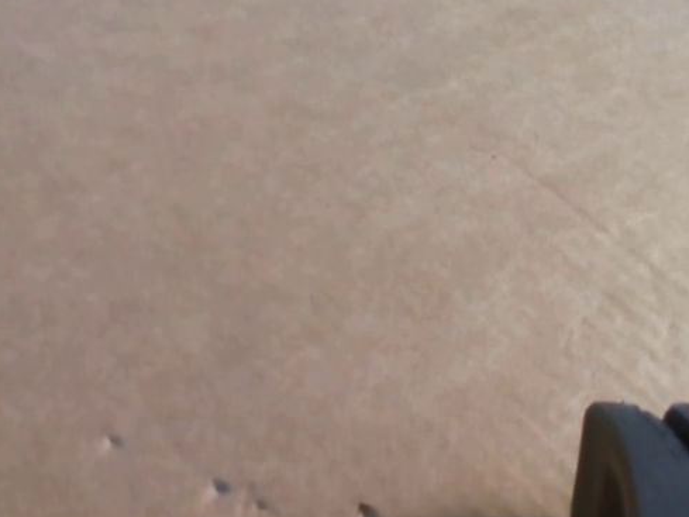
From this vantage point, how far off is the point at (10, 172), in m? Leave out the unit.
0.17
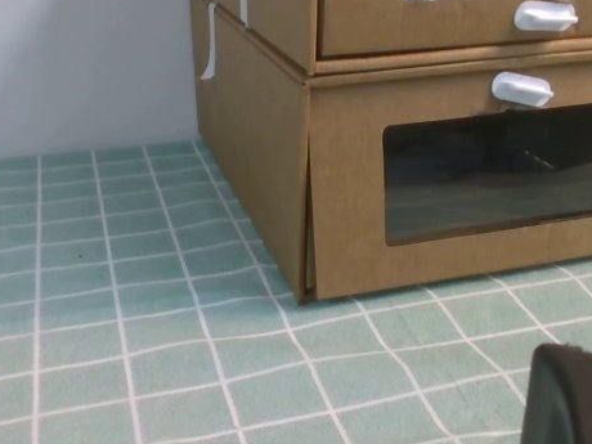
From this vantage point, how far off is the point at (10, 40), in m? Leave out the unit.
0.70
